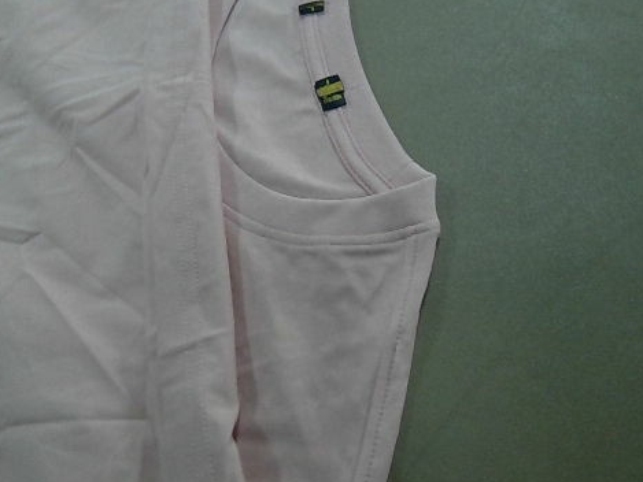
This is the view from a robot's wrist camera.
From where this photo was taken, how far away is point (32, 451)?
The depth is 0.249 m.

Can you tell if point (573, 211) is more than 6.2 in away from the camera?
Yes

